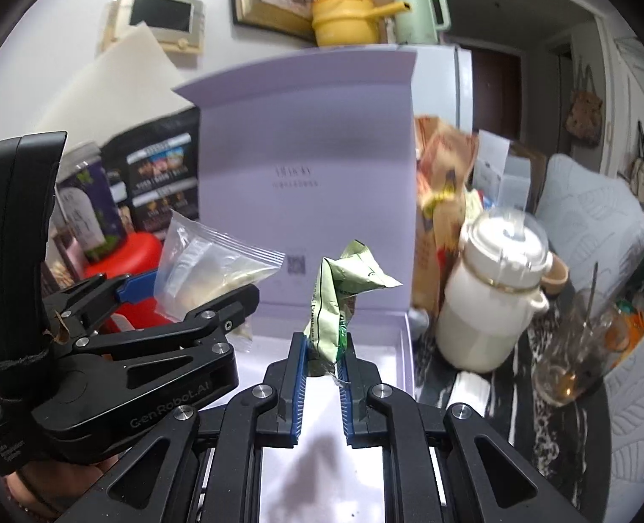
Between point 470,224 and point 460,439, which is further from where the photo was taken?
point 470,224

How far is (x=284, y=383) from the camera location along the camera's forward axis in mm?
80

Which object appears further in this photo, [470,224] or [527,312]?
[470,224]

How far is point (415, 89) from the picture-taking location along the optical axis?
0.658 meters

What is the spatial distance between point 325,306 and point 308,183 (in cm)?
15.2

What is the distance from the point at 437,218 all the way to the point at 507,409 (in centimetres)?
21.2

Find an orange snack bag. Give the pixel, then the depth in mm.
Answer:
[441, 202], 206 mm

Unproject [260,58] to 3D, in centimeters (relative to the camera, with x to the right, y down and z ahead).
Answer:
(-17.6, -59.2, 57.4)

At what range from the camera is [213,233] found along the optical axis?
15.6 centimetres

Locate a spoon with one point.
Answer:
(591, 293)

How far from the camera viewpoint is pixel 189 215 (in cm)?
27.1

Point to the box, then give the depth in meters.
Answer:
(374, 350), 0.271 meters

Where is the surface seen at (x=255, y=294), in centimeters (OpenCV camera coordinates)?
(-3.9, 2.0, 15.0)

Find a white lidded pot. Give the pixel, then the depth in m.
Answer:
(492, 295), 0.177 m

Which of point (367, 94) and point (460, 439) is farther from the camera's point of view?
point (367, 94)

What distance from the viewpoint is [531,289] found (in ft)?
0.535

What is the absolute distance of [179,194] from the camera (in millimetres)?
260

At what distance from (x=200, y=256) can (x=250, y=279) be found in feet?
0.122

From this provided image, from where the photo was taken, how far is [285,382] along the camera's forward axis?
80 mm

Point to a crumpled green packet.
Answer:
(340,295)

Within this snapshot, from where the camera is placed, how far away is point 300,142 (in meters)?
0.227

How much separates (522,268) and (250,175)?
0.836 ft
